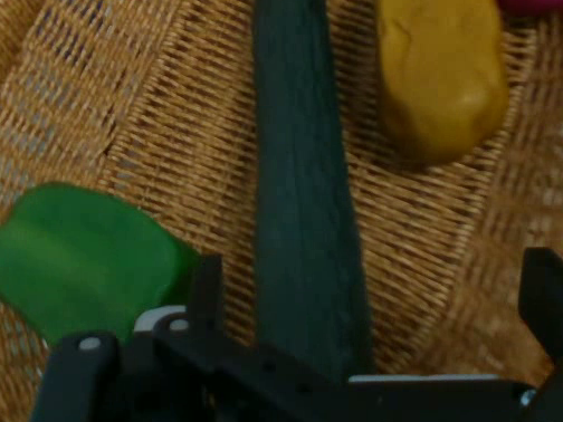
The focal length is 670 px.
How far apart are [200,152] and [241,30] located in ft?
0.219

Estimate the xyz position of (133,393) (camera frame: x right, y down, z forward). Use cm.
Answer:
(-2.8, 3.5, 13.1)

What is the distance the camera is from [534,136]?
29.3 centimetres

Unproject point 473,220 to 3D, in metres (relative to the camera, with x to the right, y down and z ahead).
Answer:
(0.081, 0.004, 0.291)

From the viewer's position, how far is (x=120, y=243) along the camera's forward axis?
0.251 m

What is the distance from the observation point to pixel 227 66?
13.07 inches

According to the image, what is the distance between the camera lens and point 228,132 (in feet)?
1.066

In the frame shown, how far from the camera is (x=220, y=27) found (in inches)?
13.35

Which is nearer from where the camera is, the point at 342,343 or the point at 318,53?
the point at 342,343

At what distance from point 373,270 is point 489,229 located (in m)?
0.051

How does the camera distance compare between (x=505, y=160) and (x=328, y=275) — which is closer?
(x=328, y=275)

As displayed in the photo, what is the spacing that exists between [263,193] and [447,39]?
0.092 metres

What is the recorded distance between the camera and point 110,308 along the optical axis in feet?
0.793

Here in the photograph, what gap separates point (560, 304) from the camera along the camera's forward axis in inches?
6.18

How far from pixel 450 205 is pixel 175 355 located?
0.635ft

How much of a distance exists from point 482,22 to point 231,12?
0.432 feet

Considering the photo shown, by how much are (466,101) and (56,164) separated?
190 millimetres

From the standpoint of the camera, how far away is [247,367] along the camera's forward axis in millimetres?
117

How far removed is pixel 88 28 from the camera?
32.3 cm

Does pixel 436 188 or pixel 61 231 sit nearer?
pixel 61 231

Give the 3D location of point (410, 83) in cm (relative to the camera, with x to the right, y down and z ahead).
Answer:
(4.9, -4.9, 25.9)

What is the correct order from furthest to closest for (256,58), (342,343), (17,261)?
(256,58)
(17,261)
(342,343)

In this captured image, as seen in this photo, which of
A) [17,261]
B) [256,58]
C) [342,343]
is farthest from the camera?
[256,58]
